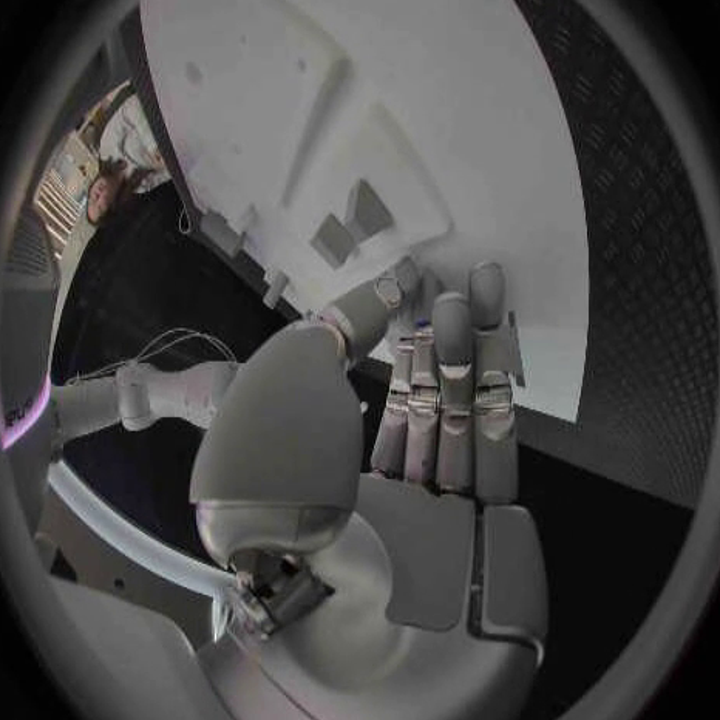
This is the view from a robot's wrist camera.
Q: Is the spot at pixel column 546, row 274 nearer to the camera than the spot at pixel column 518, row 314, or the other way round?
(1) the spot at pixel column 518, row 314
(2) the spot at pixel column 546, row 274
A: 2
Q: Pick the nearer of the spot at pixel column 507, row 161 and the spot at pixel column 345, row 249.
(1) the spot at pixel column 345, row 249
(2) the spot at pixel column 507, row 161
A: 2
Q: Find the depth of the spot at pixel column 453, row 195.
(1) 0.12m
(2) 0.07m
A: 2
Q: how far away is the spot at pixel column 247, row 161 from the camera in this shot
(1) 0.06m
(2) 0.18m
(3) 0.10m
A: 3
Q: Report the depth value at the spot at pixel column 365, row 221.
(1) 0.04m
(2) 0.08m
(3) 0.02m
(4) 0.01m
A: 2
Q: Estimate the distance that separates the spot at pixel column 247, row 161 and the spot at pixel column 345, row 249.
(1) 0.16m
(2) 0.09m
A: 2
